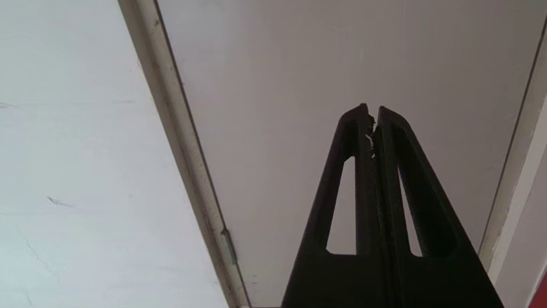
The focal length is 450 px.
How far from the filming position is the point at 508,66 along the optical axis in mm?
591

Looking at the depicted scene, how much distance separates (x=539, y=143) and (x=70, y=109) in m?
0.70

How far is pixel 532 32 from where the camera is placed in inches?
21.84

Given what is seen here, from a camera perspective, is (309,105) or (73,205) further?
(73,205)

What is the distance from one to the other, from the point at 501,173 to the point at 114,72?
24.78 inches

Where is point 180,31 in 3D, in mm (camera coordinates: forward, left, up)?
(607, 121, 164)

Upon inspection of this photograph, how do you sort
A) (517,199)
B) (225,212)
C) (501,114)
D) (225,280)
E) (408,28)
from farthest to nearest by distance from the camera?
(225,280), (225,212), (517,199), (501,114), (408,28)

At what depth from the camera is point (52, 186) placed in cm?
79.7

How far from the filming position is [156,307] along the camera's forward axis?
1.05 m

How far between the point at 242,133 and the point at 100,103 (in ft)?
0.68

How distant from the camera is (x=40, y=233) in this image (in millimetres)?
891

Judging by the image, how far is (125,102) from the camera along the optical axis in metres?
0.66

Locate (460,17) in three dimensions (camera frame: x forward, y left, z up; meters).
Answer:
(0.553, -0.245, 0.180)

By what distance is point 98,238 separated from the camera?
2.908 feet

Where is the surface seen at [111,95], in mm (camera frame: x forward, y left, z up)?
(654, 224, 84)

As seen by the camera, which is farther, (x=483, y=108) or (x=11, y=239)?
(x=11, y=239)

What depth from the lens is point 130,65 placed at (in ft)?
2.02

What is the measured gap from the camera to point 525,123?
2.137ft

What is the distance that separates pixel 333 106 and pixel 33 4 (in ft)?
1.33

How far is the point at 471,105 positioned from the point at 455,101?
0.03 metres

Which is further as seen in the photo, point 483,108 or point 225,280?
point 225,280

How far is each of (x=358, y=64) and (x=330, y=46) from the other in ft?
0.15

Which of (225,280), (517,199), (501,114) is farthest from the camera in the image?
(225,280)
